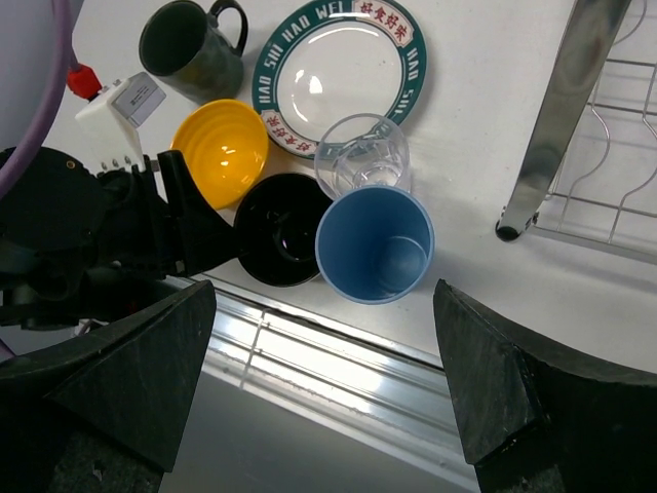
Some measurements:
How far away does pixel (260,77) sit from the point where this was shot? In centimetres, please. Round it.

I'd estimate 47 cm.

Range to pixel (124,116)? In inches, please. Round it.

11 in, roughly.

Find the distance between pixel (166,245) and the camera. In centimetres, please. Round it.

It's roughly 30 cm from the lens.

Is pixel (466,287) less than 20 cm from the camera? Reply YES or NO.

NO

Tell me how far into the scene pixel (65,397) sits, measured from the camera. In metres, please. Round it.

Maybe 0.07 m.

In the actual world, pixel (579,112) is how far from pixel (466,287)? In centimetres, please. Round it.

Best guess: 21 cm.

